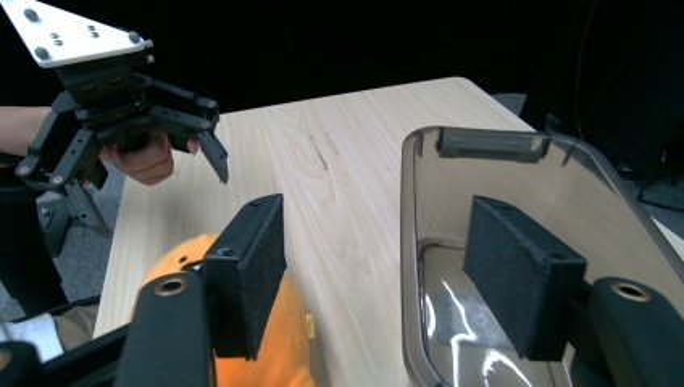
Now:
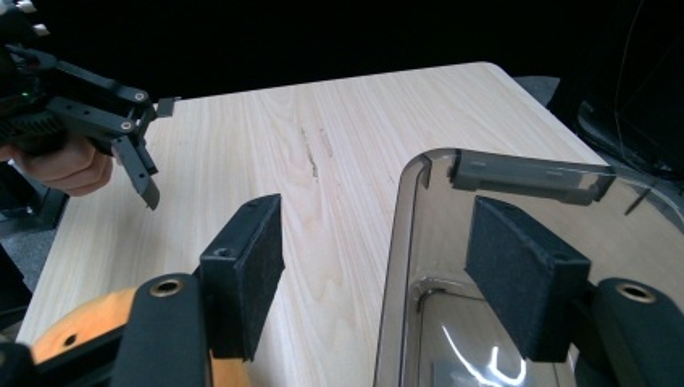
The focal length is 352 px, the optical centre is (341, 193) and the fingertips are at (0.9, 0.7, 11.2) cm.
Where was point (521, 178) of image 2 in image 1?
[488, 146]
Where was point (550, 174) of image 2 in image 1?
[509, 144]
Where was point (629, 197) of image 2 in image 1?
[562, 153]
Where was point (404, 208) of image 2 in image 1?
[407, 172]
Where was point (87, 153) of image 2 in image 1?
[164, 149]
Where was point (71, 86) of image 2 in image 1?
[162, 98]
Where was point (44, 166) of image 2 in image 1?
[134, 159]
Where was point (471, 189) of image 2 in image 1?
[453, 157]
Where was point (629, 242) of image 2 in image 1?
[565, 191]
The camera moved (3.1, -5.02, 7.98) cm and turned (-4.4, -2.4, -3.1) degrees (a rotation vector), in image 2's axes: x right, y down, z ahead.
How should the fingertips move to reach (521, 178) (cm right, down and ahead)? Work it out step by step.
In image 1: (488, 146)
Lens distortion: small
Without the rotation = (488, 146) rotated by (4.4, 2.4, 3.1) degrees = (511, 126)
Shift in y = 126 - 178 = -52 px
Pixels from centre = 126 - 193 = -67 px
Depth = (focal length * move down - pixels from centre * move ahead) / shift = (352 * (-5.02) - (-67) * 7.98) / (-52) = (-1767.04 - (-534.66)) / (-52) = -1232.38 / (-52) = 23.7 cm
Right of the camera = (x - centre x) * depth / focal length = (521 - 341) * 23.7 / 352 = 12.1 cm
Down from the camera = (y - centre y) * depth / focal length = (178 - 193) * 23.7 / 352 = -1.0 cm
Offset = (right, down, depth) - fingertips = (12.1, -1.0, 23.7) - (0.9, 0.7, 11.2) = (11.2, -1.7, 12.5) cm
Between the fingers? no
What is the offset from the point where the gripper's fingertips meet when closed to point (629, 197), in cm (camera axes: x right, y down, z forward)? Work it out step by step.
In image 1: (562, 153)
Lens distortion: small
Without the rotation = (562, 153) rotated by (4.4, 2.4, 3.1) degrees = (588, 137)
Shift in y = 137 - 197 = -60 px
Pixels from centre = 137 - 193 = -56 px
Depth = (focal length * move down - pixels from centre * move ahead) / shift = (352 * (-5.02) - (-56) * 7.98) / (-60) = (-1767.04 - (-446.88)) / (-60) = -1320.16 / (-60) = 22.0 cm
Right of the camera: about 18.2 cm
Down from the camera: about 0.3 cm
Offset = (right, down, depth) - fingertips = (18.2, 0.3, 22.0) - (0.9, 0.7, 11.2) = (17.3, -0.4, 10.8) cm
Between the fingers? no
